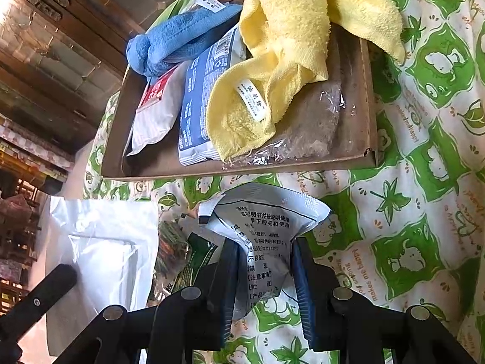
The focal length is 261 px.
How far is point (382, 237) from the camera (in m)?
0.140
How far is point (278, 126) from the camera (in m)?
0.178
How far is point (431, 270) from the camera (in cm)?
11.9
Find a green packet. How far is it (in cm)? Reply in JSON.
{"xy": [187, 267], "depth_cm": 19.4}
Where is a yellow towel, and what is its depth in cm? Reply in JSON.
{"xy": [292, 48], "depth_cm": 14.8}
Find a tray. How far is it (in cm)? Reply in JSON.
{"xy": [368, 111], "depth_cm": 12.6}
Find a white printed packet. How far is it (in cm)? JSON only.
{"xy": [267, 228], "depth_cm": 11.4}
